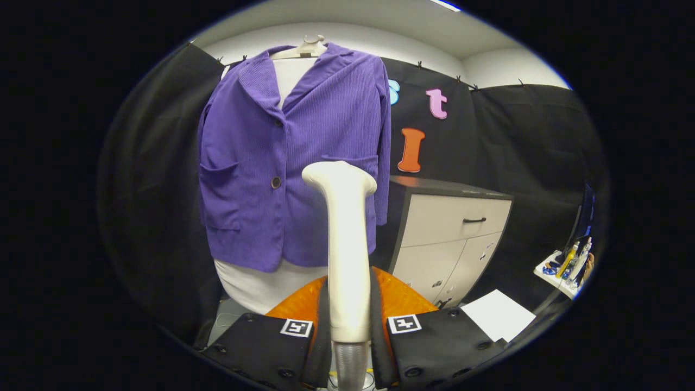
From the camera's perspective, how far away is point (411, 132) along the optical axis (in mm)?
968

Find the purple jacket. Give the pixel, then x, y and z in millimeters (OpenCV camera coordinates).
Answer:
(294,157), at (-102, -90, 293)

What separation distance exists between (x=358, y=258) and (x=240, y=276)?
0.377m

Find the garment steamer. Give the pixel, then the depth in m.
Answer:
[345,244], 0.123 m

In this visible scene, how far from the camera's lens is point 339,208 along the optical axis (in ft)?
0.461

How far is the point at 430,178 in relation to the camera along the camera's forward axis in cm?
106.2

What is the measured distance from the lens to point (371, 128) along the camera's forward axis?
322 mm

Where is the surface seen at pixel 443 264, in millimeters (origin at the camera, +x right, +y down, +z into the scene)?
(297, 229, 489)

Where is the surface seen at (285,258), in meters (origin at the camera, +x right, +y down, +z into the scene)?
(-0.132, 0.128, 0.320)

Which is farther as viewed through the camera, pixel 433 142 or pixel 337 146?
pixel 433 142

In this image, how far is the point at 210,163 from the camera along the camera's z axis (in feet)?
0.876

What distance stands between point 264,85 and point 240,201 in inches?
10.92

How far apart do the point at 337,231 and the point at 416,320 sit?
0.088 metres

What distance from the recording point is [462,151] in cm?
103.4

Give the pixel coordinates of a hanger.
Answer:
[304, 49]

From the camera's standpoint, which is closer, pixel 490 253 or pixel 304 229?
pixel 304 229

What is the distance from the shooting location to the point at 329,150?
31.2 cm

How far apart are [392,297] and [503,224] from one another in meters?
0.710

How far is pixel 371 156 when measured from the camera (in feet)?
1.074

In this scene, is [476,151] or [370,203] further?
[476,151]
